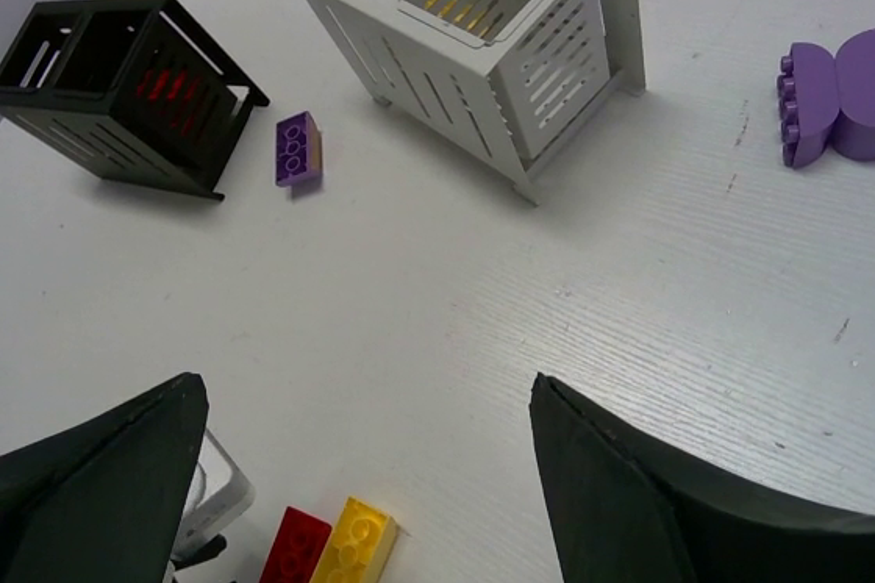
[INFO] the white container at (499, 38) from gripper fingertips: 23.0cm.
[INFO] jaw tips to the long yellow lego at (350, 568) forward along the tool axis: 3.2cm.
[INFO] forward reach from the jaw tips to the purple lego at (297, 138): 35.4cm.
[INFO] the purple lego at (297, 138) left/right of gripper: Left.
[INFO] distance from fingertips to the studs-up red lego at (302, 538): 26.9cm.
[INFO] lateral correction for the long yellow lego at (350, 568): Left 2.0cm.
